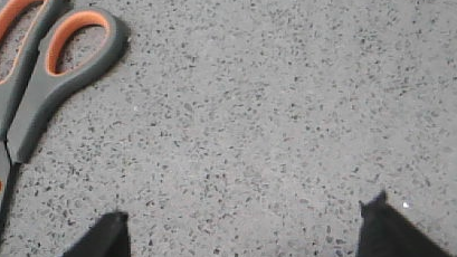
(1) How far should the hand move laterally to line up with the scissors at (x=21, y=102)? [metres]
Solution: 0.114 metres to the left.
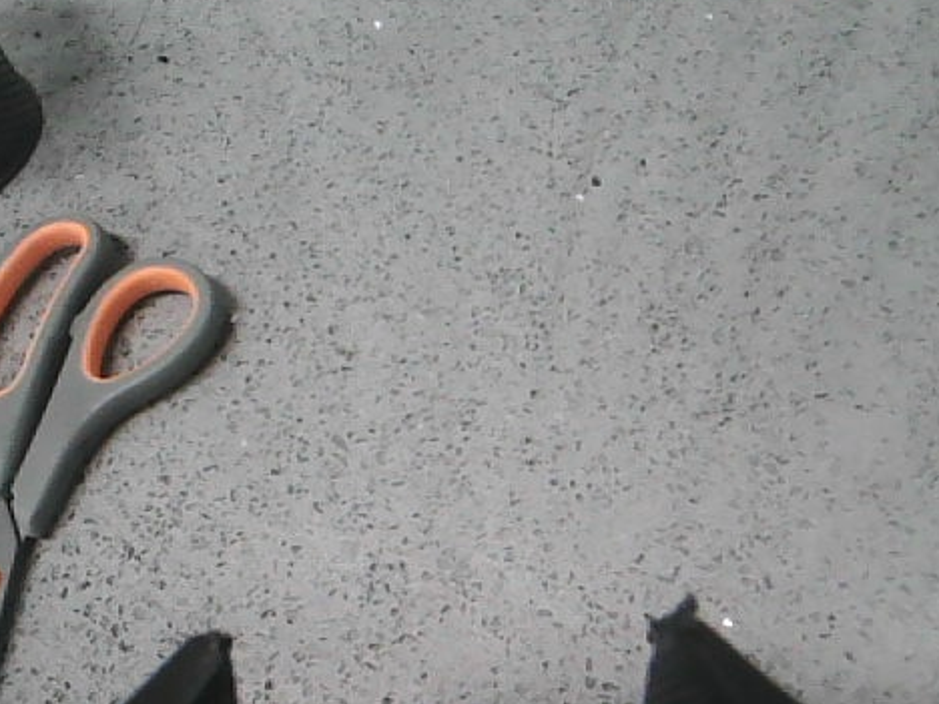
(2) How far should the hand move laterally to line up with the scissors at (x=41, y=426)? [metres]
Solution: 0.113 metres to the left.
